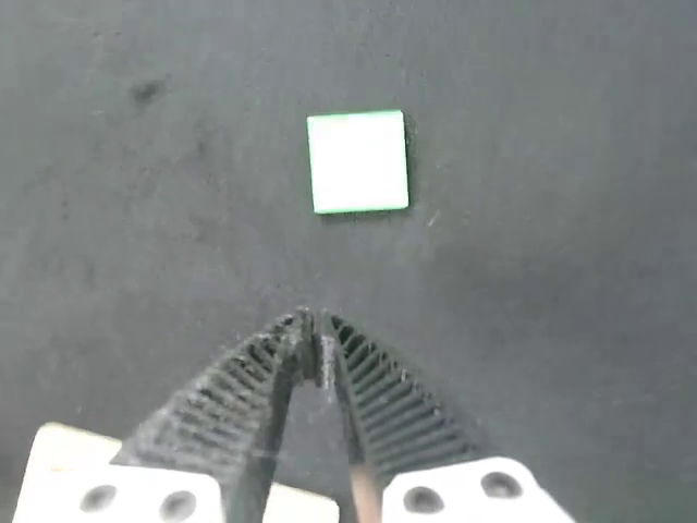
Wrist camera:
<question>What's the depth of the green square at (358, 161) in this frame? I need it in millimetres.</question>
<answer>roughly 197 mm</answer>
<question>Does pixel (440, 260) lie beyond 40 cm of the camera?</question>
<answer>no</answer>
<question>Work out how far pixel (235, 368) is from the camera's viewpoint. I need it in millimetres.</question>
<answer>roughly 102 mm</answer>
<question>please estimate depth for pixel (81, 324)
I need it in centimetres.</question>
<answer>roughly 20.1 cm</answer>
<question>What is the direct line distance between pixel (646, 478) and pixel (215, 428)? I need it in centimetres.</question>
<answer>roughly 20.3 cm</answer>
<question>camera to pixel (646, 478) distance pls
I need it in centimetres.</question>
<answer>roughly 20.7 cm</answer>
